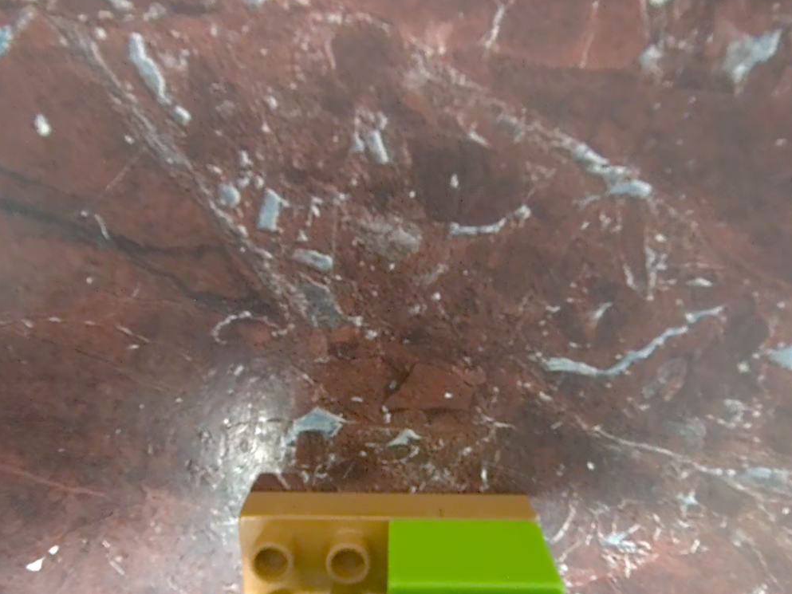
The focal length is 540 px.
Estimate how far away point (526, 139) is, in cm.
10.2
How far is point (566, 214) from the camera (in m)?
0.106
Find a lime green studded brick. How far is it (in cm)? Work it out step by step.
Position in the image: (451, 560)
Edge pixels: (388, 558), (553, 559)
Span in pixels = √((553 − 388)² + (559 − 558)²) = 165 px
Real span ≈ 3.2 cm
Distance = focal length × real span ÷ span in pixels = 540 × 3.2 ÷ 165 = 10.5 cm
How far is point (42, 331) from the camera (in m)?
0.113
